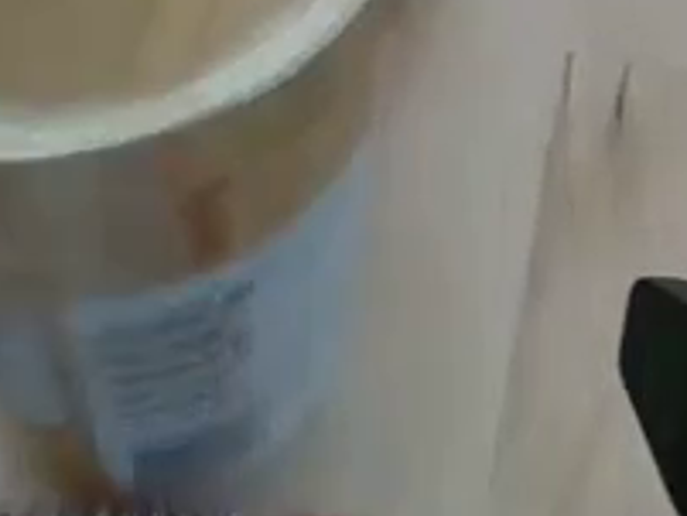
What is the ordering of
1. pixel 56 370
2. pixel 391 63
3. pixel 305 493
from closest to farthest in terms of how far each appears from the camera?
pixel 56 370
pixel 305 493
pixel 391 63

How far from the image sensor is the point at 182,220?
0.09m

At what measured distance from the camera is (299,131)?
8.8 cm

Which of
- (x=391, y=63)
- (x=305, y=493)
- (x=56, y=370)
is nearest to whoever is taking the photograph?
(x=56, y=370)

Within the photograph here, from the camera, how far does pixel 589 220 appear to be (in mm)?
203

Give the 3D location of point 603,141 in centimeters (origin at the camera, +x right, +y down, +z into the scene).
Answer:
(4.6, -2.2, 21.1)

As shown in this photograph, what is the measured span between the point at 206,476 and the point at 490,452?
0.172ft

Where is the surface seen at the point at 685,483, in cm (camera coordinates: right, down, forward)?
(2.9, 2.0, 10.7)

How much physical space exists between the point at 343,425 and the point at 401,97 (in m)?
0.07

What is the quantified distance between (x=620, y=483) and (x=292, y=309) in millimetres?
84

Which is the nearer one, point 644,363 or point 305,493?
point 644,363

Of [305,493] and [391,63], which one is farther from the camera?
[391,63]

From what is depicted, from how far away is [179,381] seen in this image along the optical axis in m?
0.12

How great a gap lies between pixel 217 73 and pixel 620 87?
0.496 ft

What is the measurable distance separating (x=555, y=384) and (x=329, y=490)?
0.133ft

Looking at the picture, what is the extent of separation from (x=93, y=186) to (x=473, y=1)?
156 mm

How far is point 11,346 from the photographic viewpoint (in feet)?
0.35

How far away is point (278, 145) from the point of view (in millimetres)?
87

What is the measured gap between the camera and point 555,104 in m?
0.21

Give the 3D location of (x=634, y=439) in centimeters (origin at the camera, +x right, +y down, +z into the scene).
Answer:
(4.4, 2.7, 18.6)

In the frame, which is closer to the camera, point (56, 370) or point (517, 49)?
point (56, 370)

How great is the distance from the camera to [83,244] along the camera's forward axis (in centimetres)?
8.7

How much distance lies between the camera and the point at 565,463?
184 millimetres
